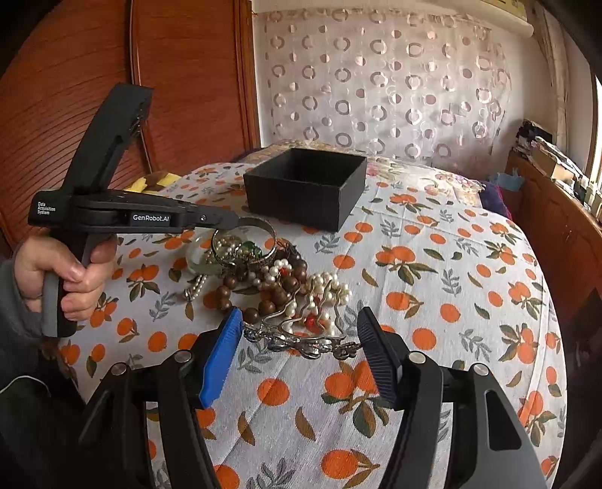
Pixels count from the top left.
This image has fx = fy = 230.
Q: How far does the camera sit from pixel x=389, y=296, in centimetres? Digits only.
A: 19.1
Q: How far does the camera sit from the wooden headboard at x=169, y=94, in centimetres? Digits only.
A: 72.1
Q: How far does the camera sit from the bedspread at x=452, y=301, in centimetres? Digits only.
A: 17.9
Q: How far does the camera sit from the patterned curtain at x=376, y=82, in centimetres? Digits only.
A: 151.1
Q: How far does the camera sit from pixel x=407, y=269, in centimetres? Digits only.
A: 21.4
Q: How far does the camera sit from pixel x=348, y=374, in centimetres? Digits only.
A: 14.2
